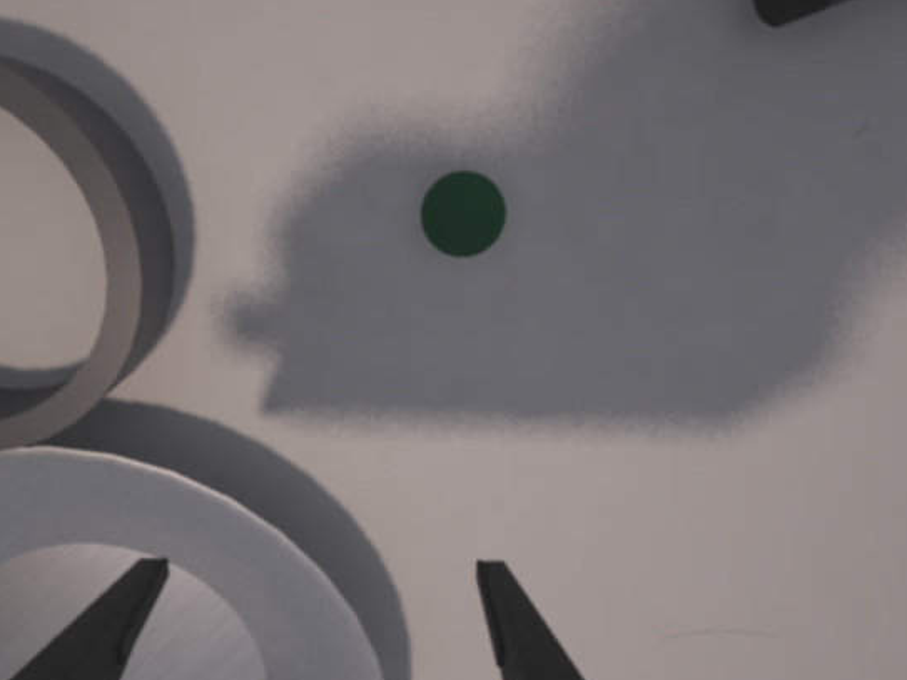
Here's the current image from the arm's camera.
The lateral offset of the plate at pixel column 44, row 553 from the gripper fingertips is 8 cm to the left.
In this image, the roll of tape at pixel column 117, row 204 sits on the gripper's left.
Seen from the gripper's frame, the fingertips reach the coin at pixel column 463, row 214 by moving 3 cm to the right, 7 cm up and 5 cm forward.
The off-center distance of point column 520, row 535 from the gripper centerline is 5 cm to the right.
From the wrist cam's viewpoint, getting the tool on the roll of tape at pixel column 117, row 204 means going up.
